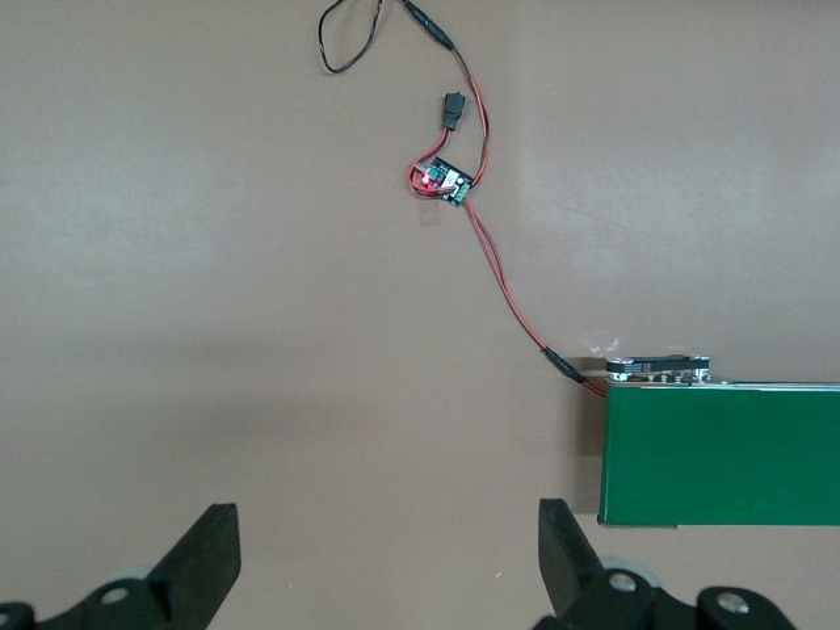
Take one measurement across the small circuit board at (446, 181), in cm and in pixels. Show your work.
True span ~ 5.1 cm
Edges: (426, 169), (466, 193)
Apparent span = sqrt((466 - 426)**2 + (193 - 169)**2) = 47 px
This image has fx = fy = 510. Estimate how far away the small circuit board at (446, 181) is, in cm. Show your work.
Depth = focal length * true span / apparent span = 510 * 5.1 / 47 = 55.3 cm
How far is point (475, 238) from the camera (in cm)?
57.0
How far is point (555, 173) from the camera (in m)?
0.564
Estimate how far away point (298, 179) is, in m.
0.560
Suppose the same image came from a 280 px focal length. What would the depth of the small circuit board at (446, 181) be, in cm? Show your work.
Depth = focal length * true span / apparent span = 280 * 5.1 / 47 = 30.4 cm
